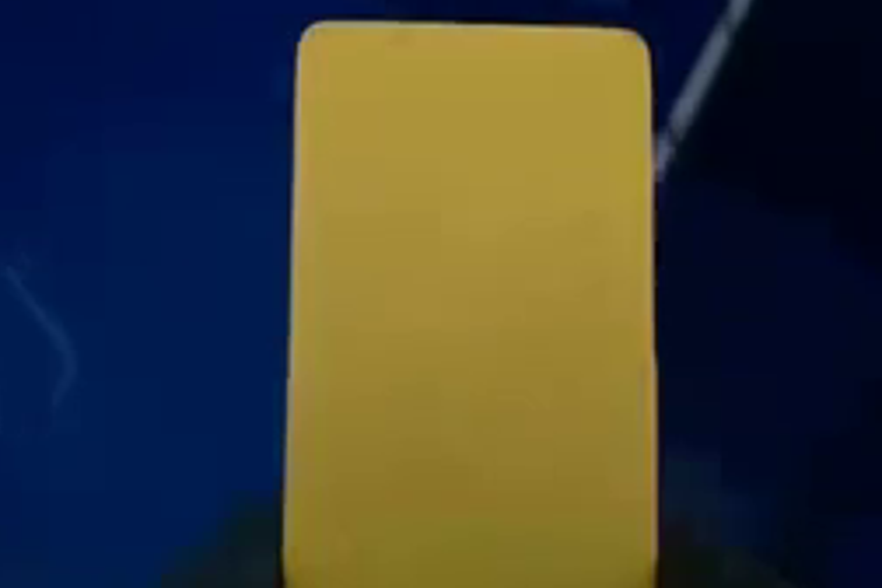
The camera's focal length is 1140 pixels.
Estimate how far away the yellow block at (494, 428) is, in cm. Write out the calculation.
Physical size ≈ 2.9 cm
Edge pixels: (288, 428), (652, 428)
Size in pixels = 652 − 288 = 364 px
Distance = focal length × physical size / size in pixels = 1140 × 2.9 / 364 = 9.1 cm
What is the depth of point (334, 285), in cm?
9.3
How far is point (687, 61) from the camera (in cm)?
40.9
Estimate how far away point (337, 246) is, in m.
0.094
